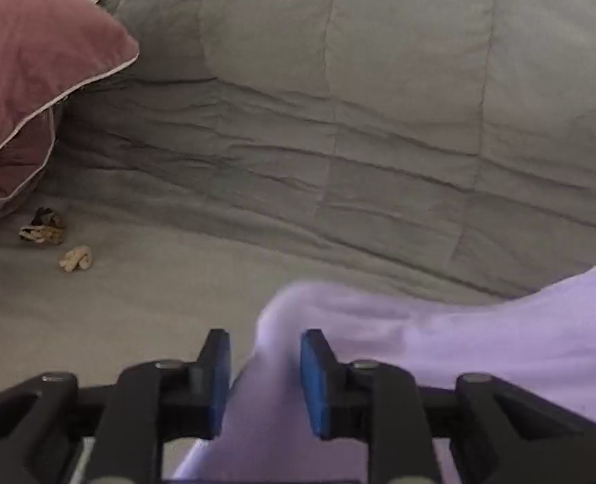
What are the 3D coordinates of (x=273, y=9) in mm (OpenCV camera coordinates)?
(-21, -218, 449)

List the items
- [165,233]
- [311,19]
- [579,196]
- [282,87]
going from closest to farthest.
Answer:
[579,196] → [311,19] → [282,87] → [165,233]

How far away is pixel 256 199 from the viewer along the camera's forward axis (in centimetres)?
54.2

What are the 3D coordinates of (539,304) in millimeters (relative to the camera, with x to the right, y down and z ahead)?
(102, 27, 200)

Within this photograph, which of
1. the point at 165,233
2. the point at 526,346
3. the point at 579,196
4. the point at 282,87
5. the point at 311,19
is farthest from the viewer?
the point at 165,233

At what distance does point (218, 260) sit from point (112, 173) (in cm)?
23.0

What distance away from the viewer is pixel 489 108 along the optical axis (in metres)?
0.385

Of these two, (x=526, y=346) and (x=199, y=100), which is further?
(x=199, y=100)

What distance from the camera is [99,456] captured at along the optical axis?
2.61 inches

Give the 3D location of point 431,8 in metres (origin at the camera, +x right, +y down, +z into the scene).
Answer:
(0.113, -0.191, 0.386)

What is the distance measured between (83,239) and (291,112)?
26.7 cm

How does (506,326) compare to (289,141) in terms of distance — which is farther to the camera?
(289,141)

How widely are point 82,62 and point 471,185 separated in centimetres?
34.5

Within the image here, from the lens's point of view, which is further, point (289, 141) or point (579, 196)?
point (289, 141)

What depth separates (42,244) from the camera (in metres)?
0.537

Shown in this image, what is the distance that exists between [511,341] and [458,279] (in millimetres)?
264

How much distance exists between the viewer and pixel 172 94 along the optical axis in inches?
21.86

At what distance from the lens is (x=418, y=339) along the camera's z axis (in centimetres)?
18.8

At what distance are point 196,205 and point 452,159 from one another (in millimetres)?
283

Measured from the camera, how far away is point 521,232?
419mm

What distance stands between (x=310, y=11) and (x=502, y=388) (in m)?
0.417

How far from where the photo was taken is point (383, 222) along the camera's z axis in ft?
1.555

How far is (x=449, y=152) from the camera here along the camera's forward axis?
0.438 meters
